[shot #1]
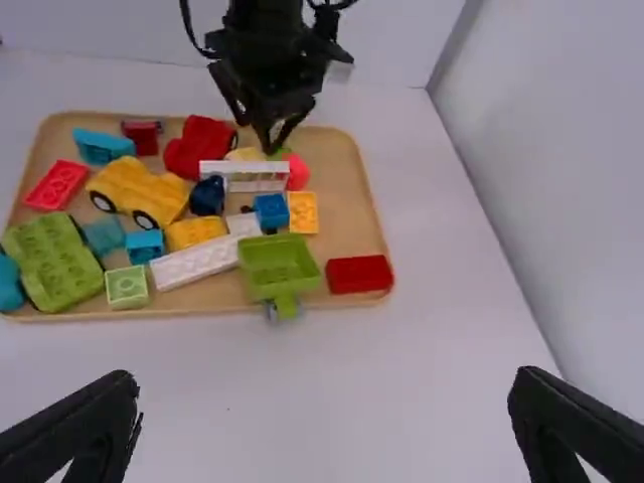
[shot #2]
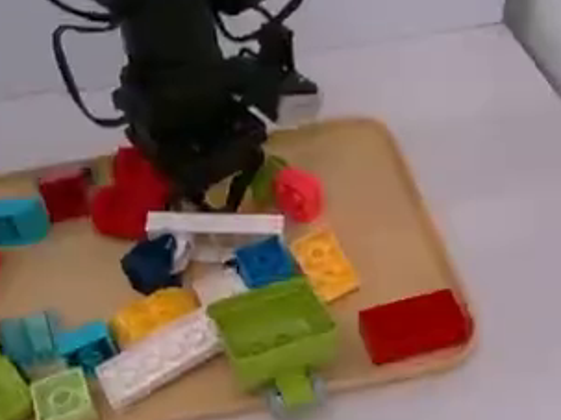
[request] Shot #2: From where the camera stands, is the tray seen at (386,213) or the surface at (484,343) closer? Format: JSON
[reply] {"estimate": "surface at (484,343)"}
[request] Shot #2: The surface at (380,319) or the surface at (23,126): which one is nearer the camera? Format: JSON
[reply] {"estimate": "surface at (380,319)"}
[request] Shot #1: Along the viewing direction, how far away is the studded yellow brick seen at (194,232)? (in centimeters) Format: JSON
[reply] {"estimate_cm": 39.5}
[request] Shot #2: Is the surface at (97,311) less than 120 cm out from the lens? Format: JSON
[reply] {"estimate": true}
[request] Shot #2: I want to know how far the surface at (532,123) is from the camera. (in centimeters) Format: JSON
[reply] {"estimate_cm": 63.8}
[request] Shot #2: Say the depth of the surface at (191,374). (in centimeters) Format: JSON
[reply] {"estimate_cm": 46.8}
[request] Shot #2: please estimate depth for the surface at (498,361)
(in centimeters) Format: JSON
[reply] {"estimate_cm": 45.9}
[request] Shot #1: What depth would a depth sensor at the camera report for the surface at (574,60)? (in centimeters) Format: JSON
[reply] {"estimate_cm": 43.2}
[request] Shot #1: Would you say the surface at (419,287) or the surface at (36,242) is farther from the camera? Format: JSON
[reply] {"estimate": "surface at (419,287)"}
